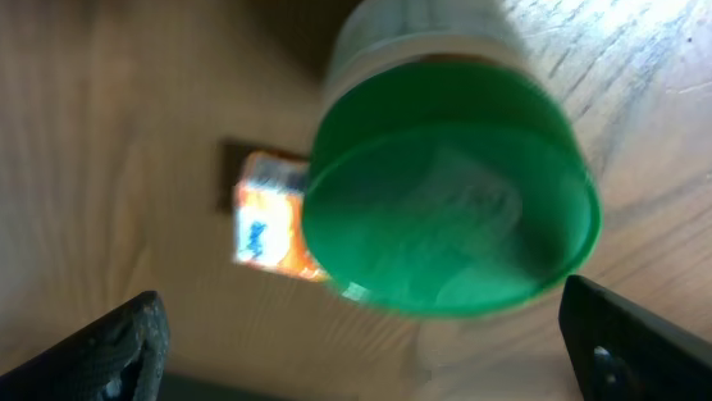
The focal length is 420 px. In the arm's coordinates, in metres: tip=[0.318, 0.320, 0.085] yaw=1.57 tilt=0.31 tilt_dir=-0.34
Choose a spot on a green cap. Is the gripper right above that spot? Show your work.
Green cap: pixel (451, 210)
Spot straight below the gripper: (360, 267)
Offset right in the picture ≈ 0.019 m
Offset up in the picture ≈ 0.022 m
Picture right, in the arm's axes = (cos(yaw), sin(yaw)) = (cos(1.57), sin(1.57)) = (0.001, 1.000)
Picture up, in the arm's axes = (-sin(yaw), cos(yaw)) = (-1.000, 0.001)
Move = offset right * picture right + offset up * picture up = 0.019 * (0.001, 1.000) + 0.022 * (-1.000, 0.001) = (-0.022, 0.019) m
Goal = tip + move = (0.318, 0.320) + (-0.022, 0.019) = (0.296, 0.339) m
Distance to move = sqrt((-0.022)^2 + 0.019^2) = 0.029 m
Lined up (within 0.02 m)? 0.029 >= 0.02, so no
